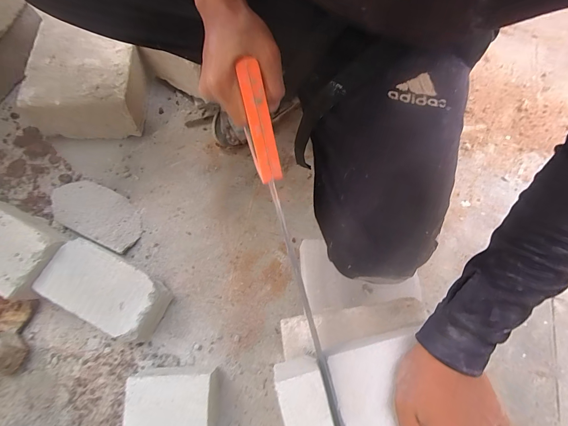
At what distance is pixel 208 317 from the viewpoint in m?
0.551

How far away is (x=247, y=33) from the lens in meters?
0.268

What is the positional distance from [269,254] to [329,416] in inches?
13.21

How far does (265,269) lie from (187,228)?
0.591ft

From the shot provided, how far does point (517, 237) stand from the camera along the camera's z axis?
0.257m

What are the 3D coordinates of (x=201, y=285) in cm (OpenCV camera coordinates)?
(-15.7, 13.9, 56.8)

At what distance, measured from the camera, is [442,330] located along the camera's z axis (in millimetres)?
278

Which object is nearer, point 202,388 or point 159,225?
point 202,388

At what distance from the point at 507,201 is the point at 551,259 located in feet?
1.661

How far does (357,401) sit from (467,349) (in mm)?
117

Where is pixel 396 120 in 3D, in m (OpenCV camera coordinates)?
(0.129, -0.107, 0.343)

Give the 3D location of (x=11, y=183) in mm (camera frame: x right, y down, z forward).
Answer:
(-576, -63, 630)

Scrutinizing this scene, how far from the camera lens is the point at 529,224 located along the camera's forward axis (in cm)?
25.5

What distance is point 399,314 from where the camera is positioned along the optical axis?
0.397 meters

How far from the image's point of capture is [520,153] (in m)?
0.696

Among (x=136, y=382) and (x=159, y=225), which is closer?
(x=136, y=382)

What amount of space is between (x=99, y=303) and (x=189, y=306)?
0.481 ft

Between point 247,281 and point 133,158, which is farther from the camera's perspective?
point 133,158

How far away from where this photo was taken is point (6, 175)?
25.00 inches

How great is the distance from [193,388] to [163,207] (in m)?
0.340

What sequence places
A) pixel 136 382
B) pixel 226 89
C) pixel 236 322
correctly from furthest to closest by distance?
pixel 236 322
pixel 136 382
pixel 226 89

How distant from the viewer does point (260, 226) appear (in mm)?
605

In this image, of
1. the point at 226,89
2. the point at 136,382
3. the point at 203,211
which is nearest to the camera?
the point at 226,89
